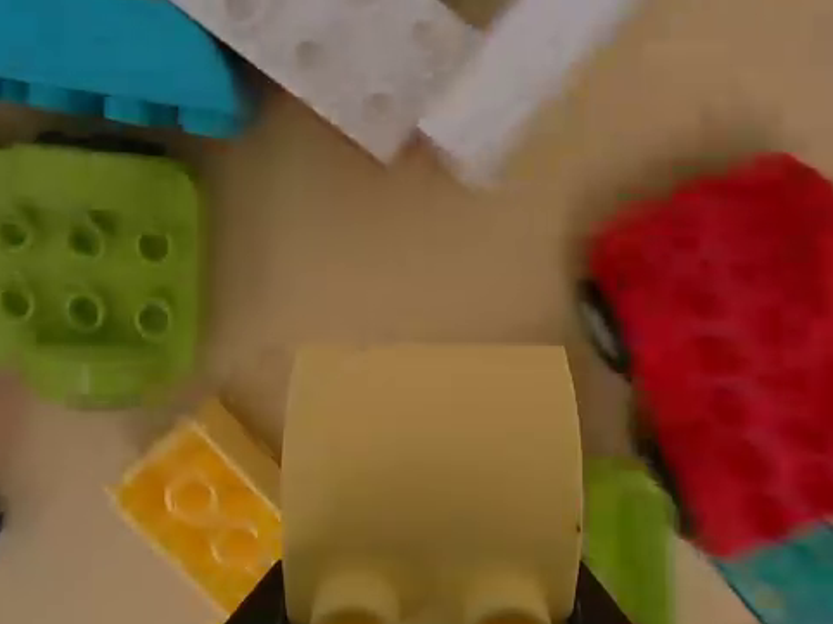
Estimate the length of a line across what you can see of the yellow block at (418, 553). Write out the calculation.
Physical span ≈ 3.3 cm
Endpoints: (284, 553), (579, 553)
Span in the image = 579 − 284 = 295 px
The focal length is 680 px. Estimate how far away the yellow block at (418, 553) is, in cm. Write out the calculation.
Distance from the camera = focal length × physical span / span in the image = 680 × 3.3 / 295 = 7.6 cm
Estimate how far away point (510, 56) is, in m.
0.120
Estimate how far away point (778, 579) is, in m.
0.174
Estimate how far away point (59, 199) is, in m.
0.142
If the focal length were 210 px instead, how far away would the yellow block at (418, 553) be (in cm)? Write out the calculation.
Distance from the camera = focal length × physical span / span in the image = 210 × 3.3 / 295 = 2.3 cm
